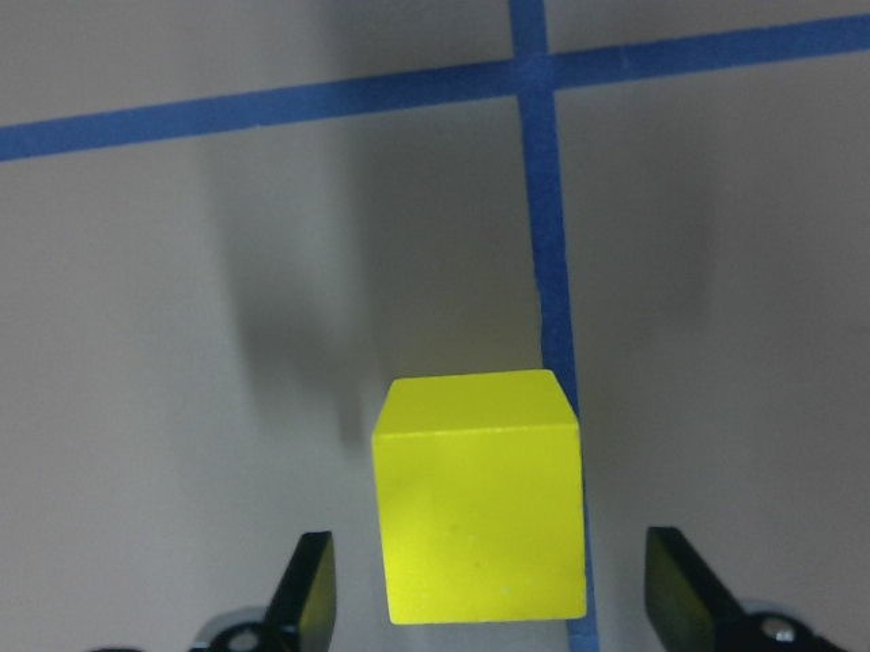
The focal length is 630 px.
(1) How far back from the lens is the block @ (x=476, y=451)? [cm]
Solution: roughly 15.0 cm
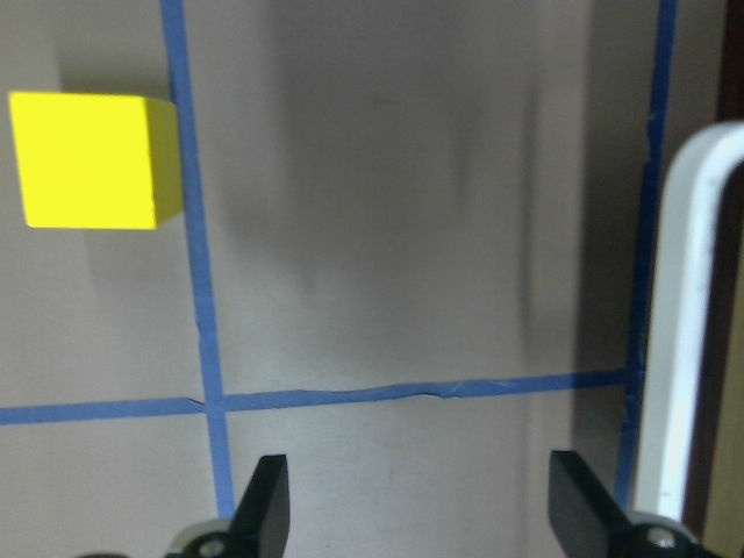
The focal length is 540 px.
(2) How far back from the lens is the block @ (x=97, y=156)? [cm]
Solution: roughly 21.0 cm
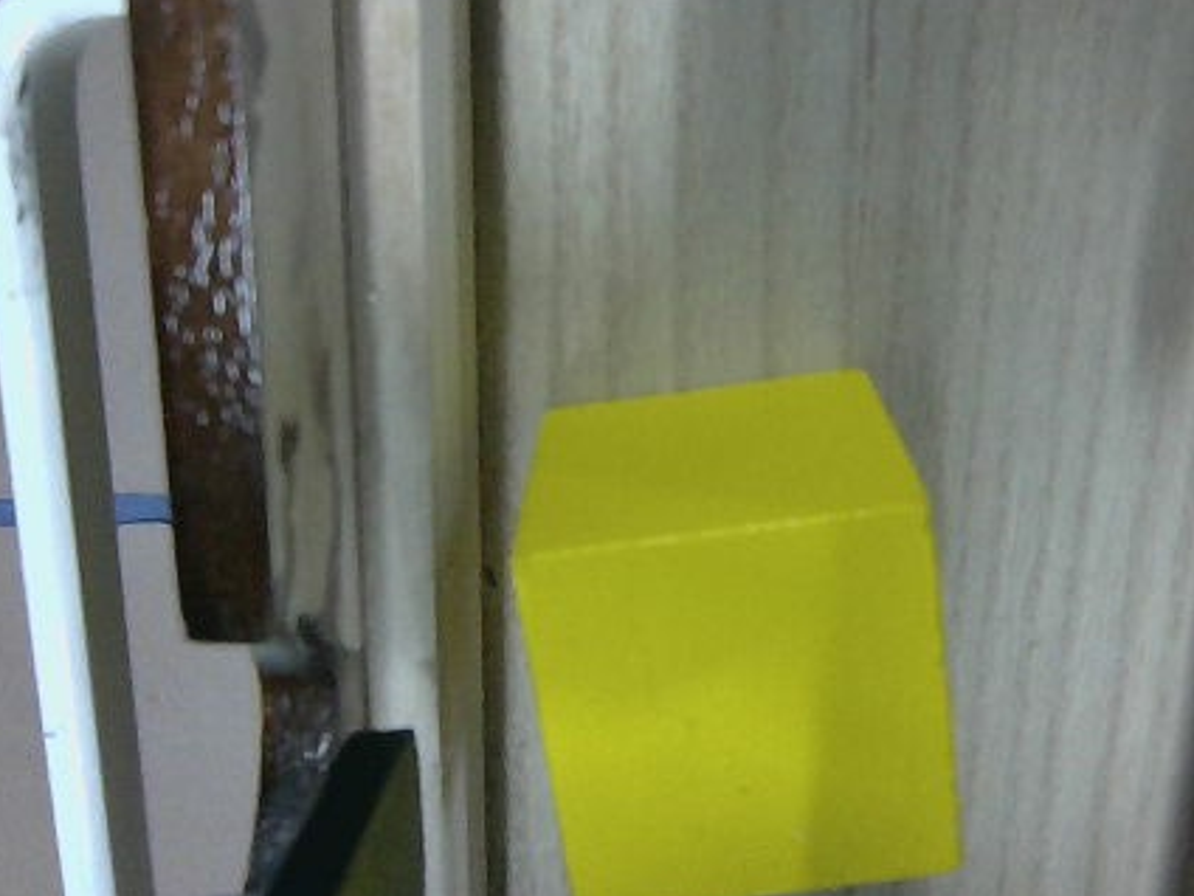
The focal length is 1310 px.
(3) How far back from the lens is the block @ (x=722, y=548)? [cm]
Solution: roughly 15.0 cm
